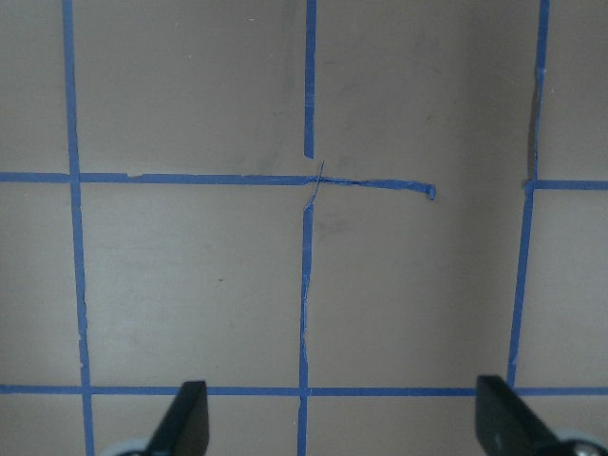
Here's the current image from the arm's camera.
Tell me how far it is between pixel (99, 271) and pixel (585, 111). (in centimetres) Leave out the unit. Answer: 54.6
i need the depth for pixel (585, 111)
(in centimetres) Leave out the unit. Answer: 46.3
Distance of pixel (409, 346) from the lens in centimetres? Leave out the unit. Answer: 50.0
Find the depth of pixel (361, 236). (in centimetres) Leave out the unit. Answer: 47.9
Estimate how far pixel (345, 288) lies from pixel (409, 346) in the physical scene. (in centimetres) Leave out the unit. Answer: 10.1
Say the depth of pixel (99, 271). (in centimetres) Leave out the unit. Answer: 47.8
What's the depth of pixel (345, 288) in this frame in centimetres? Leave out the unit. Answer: 48.8
